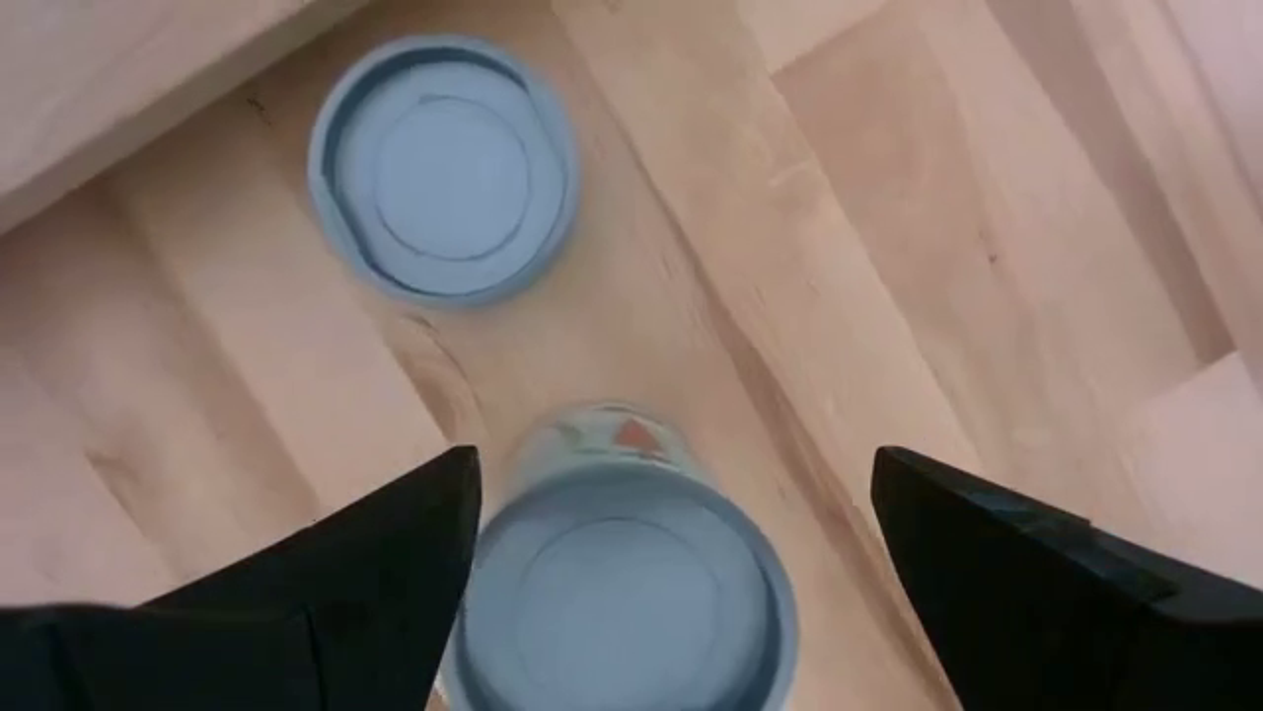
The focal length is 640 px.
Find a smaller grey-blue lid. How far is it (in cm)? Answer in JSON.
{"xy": [445, 157], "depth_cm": 15.6}
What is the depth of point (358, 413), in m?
0.19
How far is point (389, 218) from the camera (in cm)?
15.6
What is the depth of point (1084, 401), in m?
0.20
